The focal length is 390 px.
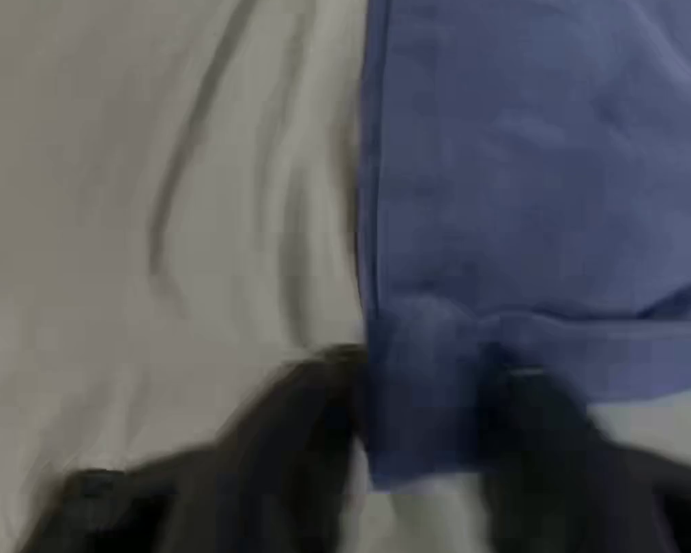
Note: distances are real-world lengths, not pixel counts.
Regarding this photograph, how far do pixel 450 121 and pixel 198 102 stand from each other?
8.7 centimetres

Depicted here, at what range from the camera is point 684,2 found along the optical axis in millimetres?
124

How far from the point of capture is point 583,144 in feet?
0.388

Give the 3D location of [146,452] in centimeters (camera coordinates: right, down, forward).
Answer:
(-7.2, 6.5, 12.3)

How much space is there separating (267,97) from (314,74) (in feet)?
0.059

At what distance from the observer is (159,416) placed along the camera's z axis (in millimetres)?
123

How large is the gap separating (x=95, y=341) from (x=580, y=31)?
0.749ft

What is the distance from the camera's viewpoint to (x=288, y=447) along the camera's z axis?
7.5 centimetres

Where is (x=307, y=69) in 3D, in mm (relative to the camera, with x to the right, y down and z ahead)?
(-15, -69, 119)

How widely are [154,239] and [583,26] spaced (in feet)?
0.633

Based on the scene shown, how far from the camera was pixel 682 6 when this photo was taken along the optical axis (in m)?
0.124

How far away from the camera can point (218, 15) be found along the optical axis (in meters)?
0.121

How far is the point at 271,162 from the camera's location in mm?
117

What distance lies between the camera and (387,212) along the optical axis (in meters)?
0.121

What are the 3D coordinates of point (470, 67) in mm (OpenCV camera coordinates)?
(45, -76, 122)

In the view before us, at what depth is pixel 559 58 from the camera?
0.121 m

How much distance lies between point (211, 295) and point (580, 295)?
123 millimetres

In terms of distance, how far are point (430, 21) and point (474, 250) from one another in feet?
0.297
